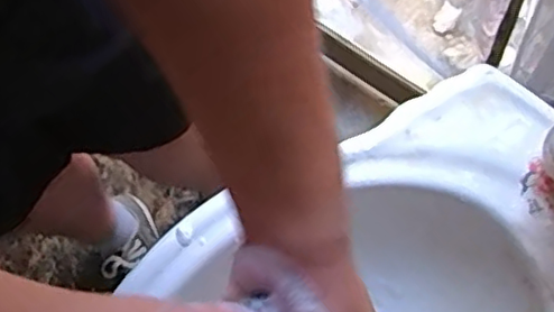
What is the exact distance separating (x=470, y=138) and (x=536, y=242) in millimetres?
96

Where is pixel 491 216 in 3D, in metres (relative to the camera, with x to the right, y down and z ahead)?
(0.167, 0.047, 0.530)

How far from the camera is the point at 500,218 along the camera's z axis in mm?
527

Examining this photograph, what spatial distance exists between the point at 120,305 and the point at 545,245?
32.2 centimetres

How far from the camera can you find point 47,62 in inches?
20.13

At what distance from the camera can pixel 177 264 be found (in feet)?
1.76

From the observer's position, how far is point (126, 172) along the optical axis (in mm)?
1328

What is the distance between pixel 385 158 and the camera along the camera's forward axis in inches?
21.54

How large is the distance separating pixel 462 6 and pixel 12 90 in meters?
1.08

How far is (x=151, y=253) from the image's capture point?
0.54m

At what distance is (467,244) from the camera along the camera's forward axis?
54.6 cm

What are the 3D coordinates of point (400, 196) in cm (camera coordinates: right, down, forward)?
(10.4, 3.4, 57.4)

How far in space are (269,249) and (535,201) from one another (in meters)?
0.24

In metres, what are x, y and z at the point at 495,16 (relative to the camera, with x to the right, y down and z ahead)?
(0.440, -0.281, 1.379)

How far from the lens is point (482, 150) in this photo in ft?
1.78

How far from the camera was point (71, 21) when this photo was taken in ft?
1.61

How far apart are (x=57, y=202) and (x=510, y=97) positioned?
60.1 cm

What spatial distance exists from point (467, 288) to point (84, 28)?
0.35 m
